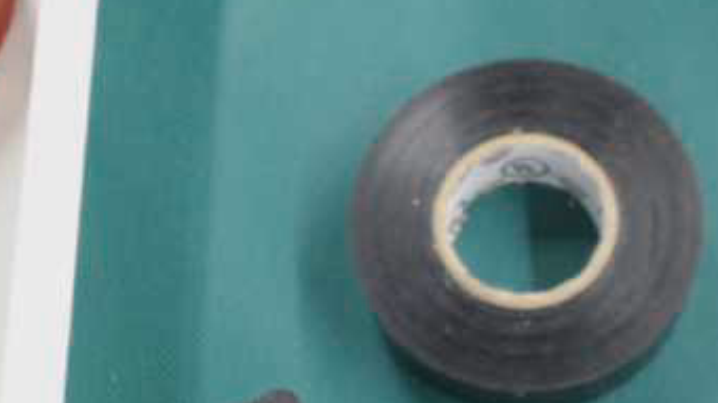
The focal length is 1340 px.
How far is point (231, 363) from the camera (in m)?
0.276
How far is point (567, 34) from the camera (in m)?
0.295
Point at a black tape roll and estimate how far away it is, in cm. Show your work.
Pixel: (524, 121)
Edge pixels: (355, 234), (700, 234)
Size in the image = 700 - 355 = 345 px
Real size ≈ 6.7 cm
Distance = focal length × real size / size in the image = 1340 × 6.7 / 345 = 26.0 cm
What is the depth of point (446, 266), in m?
0.262
